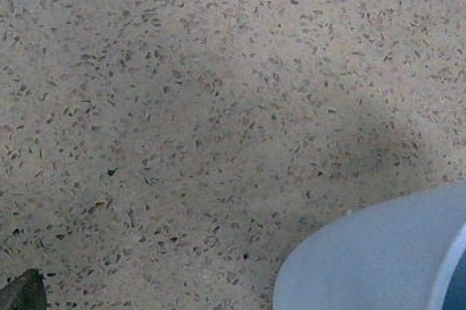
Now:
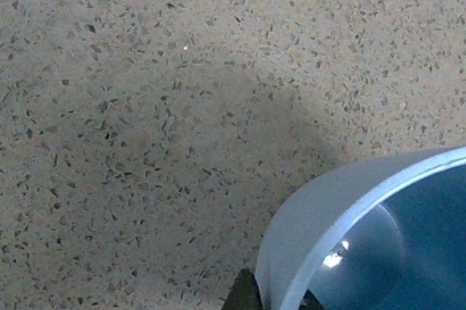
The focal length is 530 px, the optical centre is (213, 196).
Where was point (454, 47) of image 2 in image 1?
out of view
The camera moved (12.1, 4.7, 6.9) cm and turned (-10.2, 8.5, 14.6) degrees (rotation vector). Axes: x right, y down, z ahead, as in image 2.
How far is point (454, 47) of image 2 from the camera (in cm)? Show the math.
In image 1: out of view, so can't triangulate
Depth: about 22.6 cm
